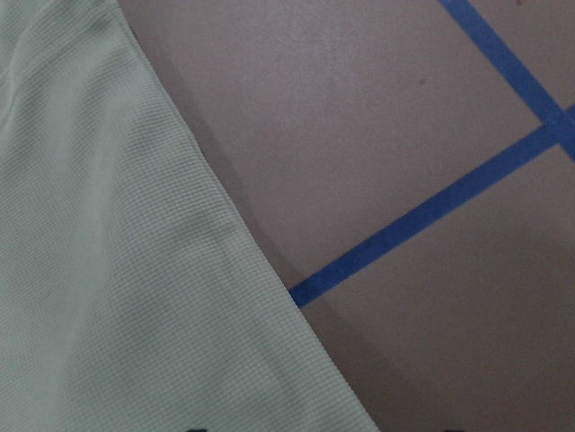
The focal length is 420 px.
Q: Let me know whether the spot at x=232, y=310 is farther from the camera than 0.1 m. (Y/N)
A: Y
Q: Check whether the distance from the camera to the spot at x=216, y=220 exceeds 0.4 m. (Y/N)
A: N
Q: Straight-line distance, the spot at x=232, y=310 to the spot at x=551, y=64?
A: 0.178 m
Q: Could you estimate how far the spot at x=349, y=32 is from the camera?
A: 0.206 m
